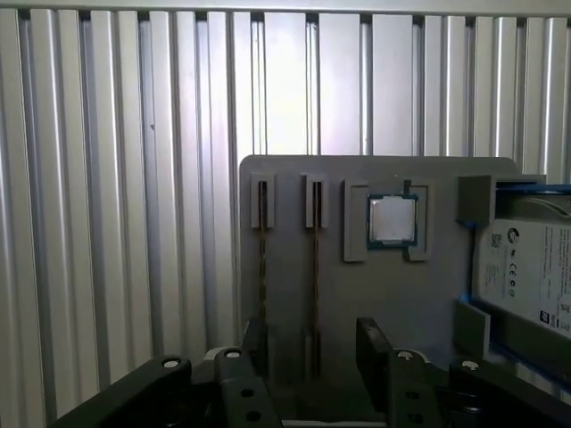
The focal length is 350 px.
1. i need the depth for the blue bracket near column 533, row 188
It's roughly 20.4 centimeters from the lens.
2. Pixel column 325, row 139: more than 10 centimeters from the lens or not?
yes
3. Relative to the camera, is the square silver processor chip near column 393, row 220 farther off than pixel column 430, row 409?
yes
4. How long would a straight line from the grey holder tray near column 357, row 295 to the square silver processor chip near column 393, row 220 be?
They're about 6.1 centimeters apart.
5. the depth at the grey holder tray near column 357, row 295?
I'd estimate 25.8 centimeters.
